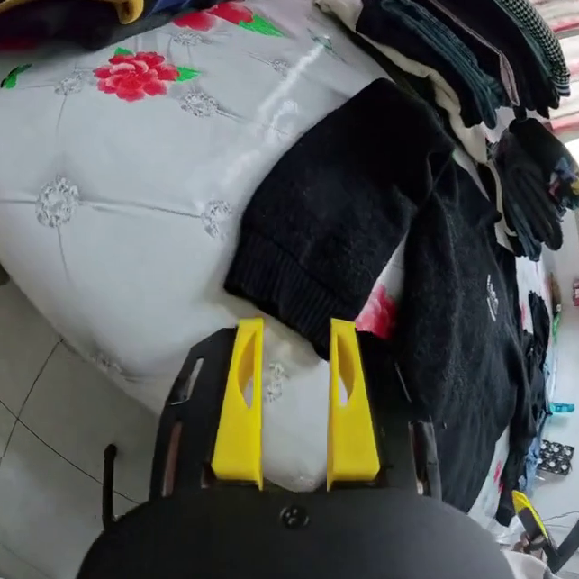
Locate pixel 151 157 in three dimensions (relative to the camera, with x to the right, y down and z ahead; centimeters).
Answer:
(-11.2, -11.0, 17.6)

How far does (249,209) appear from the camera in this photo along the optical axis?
0.203 m

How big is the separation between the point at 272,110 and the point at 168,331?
0.247 metres

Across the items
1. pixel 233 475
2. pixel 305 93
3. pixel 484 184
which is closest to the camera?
pixel 233 475

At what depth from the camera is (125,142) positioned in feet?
0.546

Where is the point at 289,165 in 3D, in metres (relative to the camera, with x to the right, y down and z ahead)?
(-0.001, -0.118, 0.228)

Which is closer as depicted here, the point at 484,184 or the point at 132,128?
the point at 132,128

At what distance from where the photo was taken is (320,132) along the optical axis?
255 millimetres

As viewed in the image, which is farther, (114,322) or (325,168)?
(325,168)

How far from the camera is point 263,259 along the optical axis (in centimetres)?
19.3

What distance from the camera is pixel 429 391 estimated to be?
23.1 cm

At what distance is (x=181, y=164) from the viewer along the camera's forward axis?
0.615ft

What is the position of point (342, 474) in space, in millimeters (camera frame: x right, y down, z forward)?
(14, 49, 56)

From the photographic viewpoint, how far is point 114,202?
158 millimetres

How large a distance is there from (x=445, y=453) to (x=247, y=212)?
0.388 m

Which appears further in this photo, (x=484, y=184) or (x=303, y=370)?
(x=484, y=184)

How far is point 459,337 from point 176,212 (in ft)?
1.269

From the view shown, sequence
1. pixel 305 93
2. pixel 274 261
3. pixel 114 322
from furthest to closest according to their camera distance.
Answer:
pixel 305 93, pixel 274 261, pixel 114 322

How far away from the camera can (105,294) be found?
0.147 meters

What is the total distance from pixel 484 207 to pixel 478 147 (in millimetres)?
270

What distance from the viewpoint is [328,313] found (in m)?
0.209

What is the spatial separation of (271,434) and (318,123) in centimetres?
32.4

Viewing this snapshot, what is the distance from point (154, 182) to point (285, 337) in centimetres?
16.3
